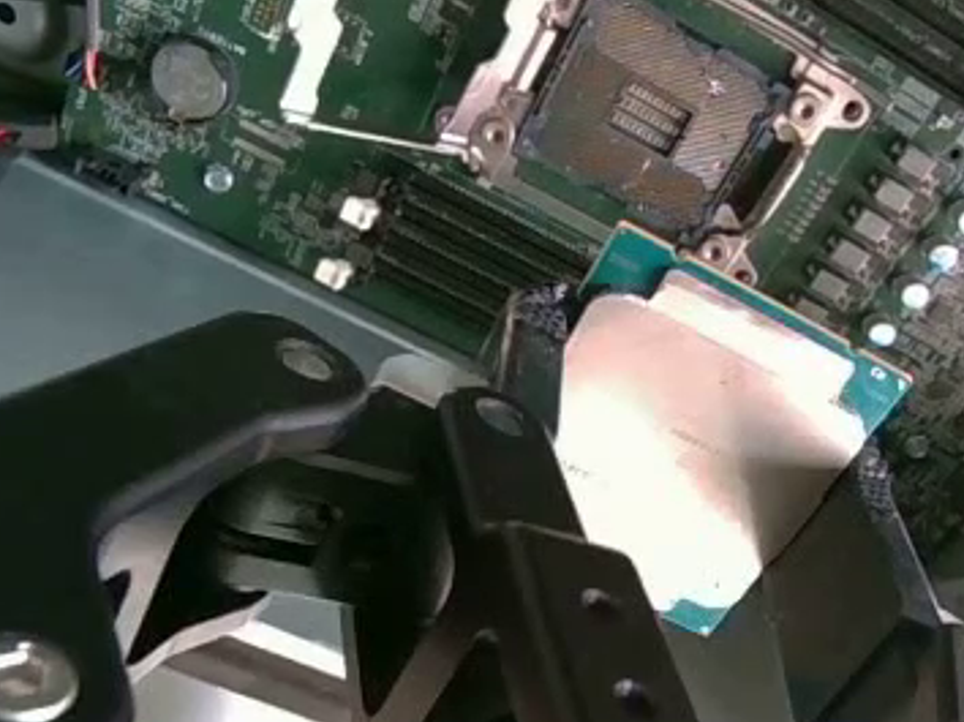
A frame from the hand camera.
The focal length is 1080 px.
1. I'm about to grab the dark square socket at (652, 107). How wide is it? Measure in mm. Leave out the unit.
56
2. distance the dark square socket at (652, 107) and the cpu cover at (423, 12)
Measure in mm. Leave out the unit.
65
